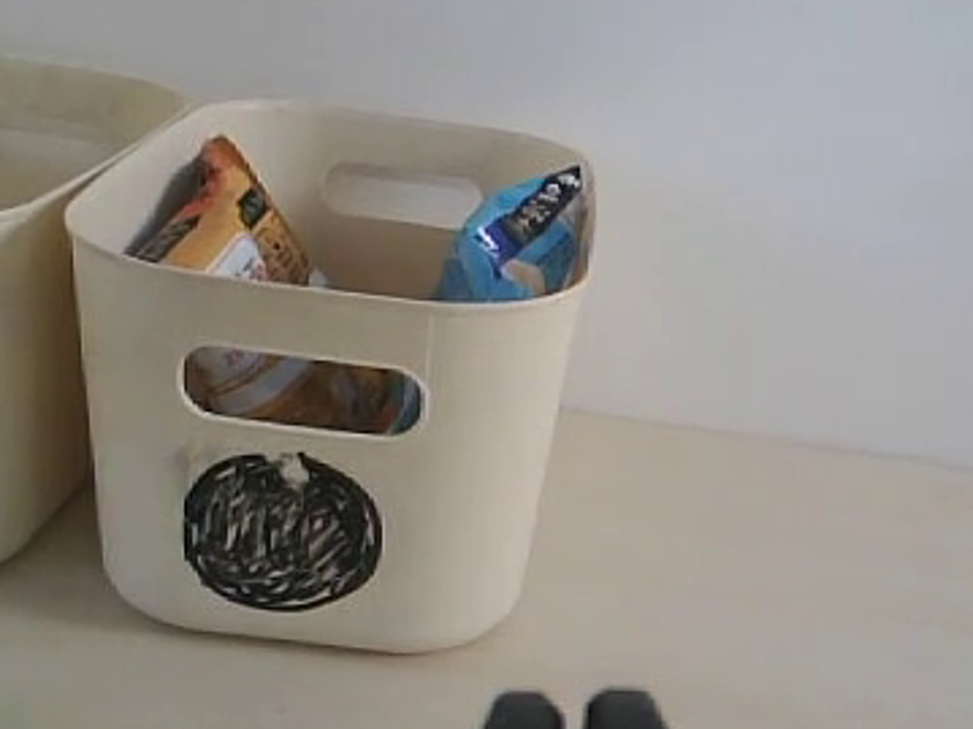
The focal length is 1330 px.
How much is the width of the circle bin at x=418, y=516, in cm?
about 15.8 cm

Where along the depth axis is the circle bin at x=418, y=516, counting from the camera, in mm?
about 454 mm

